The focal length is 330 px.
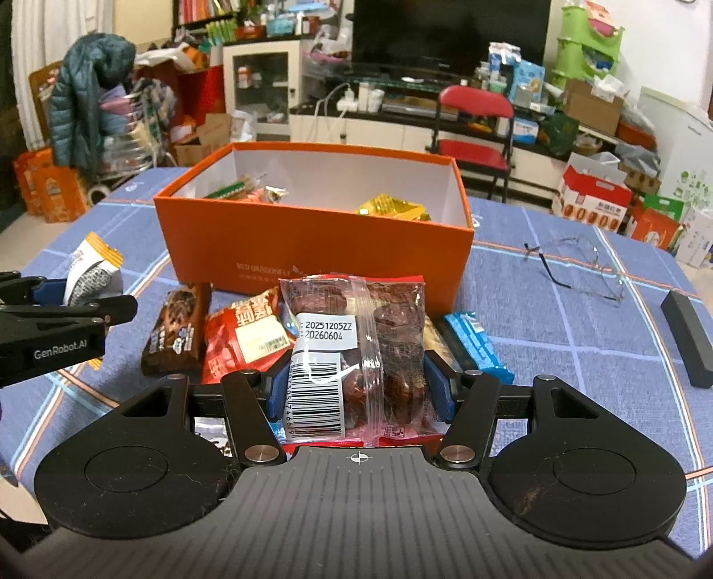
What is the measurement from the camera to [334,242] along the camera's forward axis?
26.2 centimetres

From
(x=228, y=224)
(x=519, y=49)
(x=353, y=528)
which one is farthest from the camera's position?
(x=519, y=49)

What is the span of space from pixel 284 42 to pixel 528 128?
1.255 m

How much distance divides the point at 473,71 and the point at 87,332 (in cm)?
182.2

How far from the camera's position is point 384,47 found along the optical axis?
144.6cm

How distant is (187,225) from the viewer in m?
0.273

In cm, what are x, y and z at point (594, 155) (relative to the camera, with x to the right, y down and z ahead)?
(113.3, -61.1, 126.3)

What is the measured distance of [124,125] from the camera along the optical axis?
3.408ft

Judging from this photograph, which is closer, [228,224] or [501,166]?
[228,224]

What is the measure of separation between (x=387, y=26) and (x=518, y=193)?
1101 millimetres

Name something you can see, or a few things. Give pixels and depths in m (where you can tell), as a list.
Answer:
- brown cookie packet (178, 334): 0.235 m
- blue packet (474, 340): 0.263 m
- box (311, 240): 0.264 m
- black bar (688, 338)

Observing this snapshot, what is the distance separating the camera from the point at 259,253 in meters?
0.280

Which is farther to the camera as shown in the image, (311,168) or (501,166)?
(501,166)

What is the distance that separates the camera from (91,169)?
106.0 centimetres

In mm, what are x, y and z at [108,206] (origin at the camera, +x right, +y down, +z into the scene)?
(-467, -135, 467)

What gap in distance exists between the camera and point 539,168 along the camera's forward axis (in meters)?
1.317

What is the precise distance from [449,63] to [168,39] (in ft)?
6.177

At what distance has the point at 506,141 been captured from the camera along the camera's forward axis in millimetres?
1185
